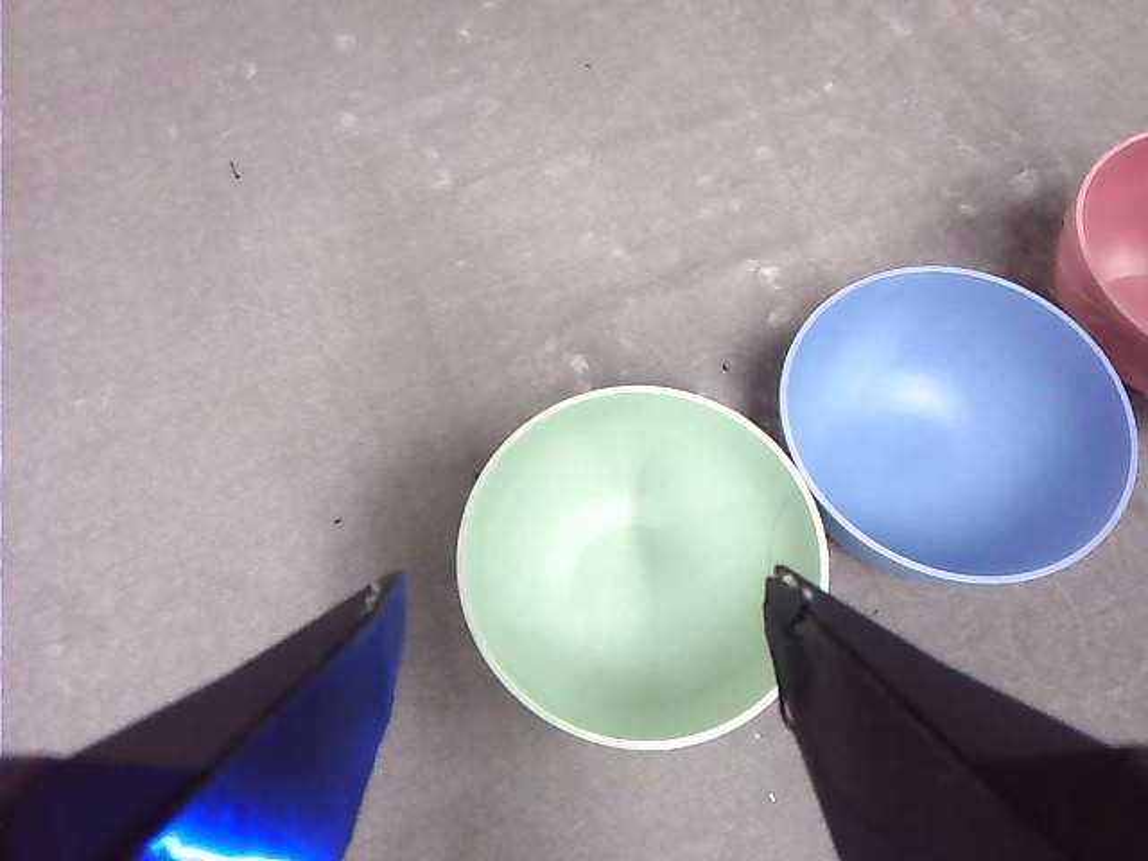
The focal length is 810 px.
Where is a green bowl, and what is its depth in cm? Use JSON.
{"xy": [632, 519], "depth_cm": 40.6}
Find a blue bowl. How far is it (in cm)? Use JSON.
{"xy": [958, 422], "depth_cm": 41.8}
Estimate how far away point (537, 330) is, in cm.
46.5
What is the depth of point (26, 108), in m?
0.552
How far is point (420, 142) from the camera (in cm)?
52.8
